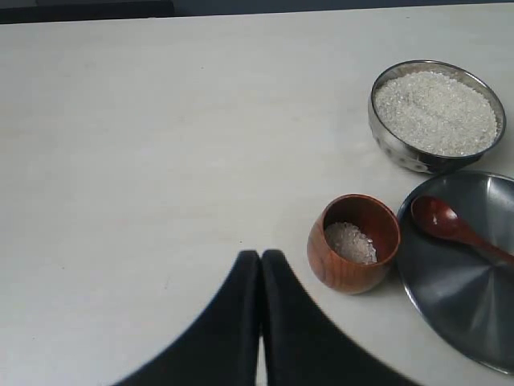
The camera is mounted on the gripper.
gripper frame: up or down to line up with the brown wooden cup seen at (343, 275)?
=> The gripper should go down.
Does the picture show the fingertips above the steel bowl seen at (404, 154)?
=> No.
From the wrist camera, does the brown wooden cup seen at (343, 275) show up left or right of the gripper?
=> That's right.
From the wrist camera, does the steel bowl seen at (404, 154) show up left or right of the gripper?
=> That's right.
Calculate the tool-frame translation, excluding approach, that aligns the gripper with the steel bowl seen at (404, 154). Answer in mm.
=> It's 151 mm right and 51 mm down in the gripper's frame.
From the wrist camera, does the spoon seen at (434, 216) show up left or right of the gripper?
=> That's right.
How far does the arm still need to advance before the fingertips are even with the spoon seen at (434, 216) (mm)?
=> About 270 mm along the axis.
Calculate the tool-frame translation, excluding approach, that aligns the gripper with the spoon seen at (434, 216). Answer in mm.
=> The alignment correction needed for the spoon seen at (434, 216) in the end effector's frame is 184 mm right and 113 mm down.
